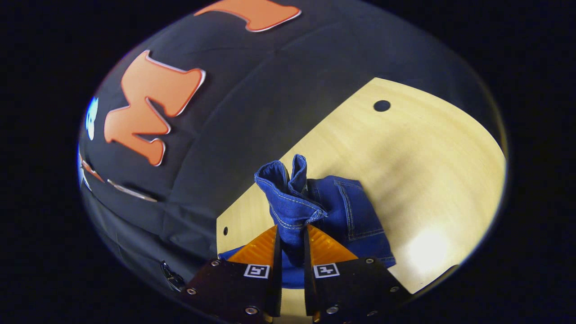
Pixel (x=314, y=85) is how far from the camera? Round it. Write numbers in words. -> Thirty-five centimetres.
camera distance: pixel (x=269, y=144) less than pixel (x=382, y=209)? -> No.
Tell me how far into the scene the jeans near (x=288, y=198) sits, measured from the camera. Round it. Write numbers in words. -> Eleven centimetres.
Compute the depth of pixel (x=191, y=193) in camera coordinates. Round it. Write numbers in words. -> Fifty centimetres.
